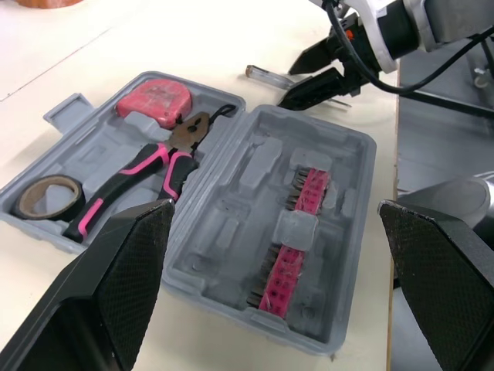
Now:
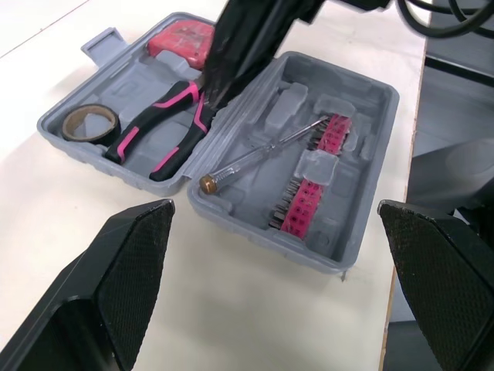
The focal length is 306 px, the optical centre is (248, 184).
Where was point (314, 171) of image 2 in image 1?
[293, 234]
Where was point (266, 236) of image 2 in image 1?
[243, 318]
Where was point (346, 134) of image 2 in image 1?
[325, 190]
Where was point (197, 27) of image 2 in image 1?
[168, 86]
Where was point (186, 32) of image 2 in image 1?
[156, 91]
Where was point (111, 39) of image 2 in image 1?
[77, 104]
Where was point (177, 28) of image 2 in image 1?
[147, 87]
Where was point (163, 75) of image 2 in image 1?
[132, 137]
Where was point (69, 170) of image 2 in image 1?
[26, 251]
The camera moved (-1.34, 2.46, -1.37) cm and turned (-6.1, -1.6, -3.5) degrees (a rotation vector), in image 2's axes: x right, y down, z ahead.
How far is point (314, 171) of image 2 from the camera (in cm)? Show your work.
In image 1: (293, 234)
Lens distortion: small
Corrected for the turn = (293, 234) rotated by (6.1, 1.6, 3.5) degrees = (299, 204)
Shift in y = 204 − 171 = 33 px
Pixels from centre = 204 − 184 = 20 px
Depth = (focal length × move down − pixels from centre × move ahead) ÷ shift = (306 × 2.46 − 20 × (-1.37)) ÷ 33 = (752.76 − (-27.4)) ÷ 33 = 780.16 ÷ 33 = 23.6 cm
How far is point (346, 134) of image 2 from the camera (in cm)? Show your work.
In image 1: (325, 190)
Lens distortion: small
Corrected for the turn = (325, 190) rotated by (6.1, 1.6, 3.5) degrees = (335, 162)
Shift in y = 162 − 134 = 28 px
Pixels from centre = 162 − 184 = -22 px
Depth = (focal length × move down − pixels from centre × move ahead) ÷ shift = (306 × 2.46 − (-22) × (-1.37)) ÷ 28 = (752.76 − 30.14) ÷ 28 = 722.62 ÷ 28 = 25.8 cm
